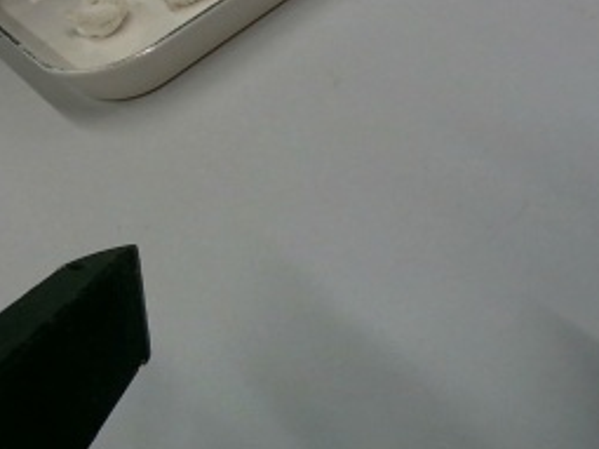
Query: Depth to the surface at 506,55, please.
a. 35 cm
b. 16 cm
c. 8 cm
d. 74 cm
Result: b
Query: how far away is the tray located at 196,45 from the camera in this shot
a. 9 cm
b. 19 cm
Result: b
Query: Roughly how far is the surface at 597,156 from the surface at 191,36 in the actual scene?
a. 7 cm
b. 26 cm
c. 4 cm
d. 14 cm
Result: d
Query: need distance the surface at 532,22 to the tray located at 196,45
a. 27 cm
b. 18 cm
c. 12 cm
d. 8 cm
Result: c
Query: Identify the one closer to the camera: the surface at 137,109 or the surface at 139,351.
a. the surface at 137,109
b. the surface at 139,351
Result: b
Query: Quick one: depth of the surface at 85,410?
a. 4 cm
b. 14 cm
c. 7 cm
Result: c
